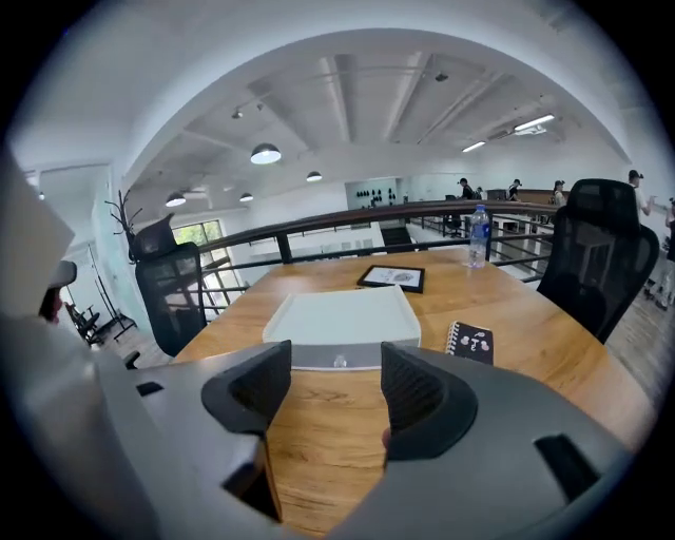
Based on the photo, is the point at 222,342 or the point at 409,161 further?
the point at 409,161

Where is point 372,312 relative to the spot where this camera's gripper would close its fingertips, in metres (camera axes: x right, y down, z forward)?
(0.067, 0.028, 0.162)

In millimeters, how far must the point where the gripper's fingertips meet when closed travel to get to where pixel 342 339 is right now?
133

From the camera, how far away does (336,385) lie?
221 millimetres

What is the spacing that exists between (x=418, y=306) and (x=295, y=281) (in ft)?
1.46

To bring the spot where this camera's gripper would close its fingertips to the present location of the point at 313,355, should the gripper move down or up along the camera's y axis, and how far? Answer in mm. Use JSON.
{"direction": "down", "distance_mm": 90}

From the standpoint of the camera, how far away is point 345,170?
5.25 metres

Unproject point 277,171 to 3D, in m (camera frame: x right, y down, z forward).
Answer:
(-2.291, -3.606, 5.295)

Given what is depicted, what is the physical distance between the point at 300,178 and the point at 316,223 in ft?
18.83

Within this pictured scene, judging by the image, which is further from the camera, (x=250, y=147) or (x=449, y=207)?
(x=250, y=147)

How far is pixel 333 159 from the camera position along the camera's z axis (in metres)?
5.04

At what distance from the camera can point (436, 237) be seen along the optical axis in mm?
3843

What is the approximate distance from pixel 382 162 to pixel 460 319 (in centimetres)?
617.7

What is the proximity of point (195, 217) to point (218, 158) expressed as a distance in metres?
2.06

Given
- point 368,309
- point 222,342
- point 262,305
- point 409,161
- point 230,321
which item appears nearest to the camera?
point 368,309

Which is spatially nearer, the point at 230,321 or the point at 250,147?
the point at 230,321

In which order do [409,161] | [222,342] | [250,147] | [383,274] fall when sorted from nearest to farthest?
1. [222,342]
2. [383,274]
3. [250,147]
4. [409,161]

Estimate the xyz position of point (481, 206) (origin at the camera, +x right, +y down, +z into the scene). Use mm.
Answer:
(501, -212, 427)

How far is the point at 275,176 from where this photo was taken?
5449mm

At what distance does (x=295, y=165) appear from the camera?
5.17m

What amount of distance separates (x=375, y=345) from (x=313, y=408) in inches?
5.28

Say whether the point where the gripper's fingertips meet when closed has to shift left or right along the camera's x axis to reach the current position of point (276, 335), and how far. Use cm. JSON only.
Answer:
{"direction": "left", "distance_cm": 9.6}

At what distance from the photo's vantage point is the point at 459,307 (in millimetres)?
327

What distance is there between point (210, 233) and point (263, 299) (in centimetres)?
677.2

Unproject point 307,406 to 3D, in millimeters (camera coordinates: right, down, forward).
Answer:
(-46, 210, 191)

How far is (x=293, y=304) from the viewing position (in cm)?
32.6

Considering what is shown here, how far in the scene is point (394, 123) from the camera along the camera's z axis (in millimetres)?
3606
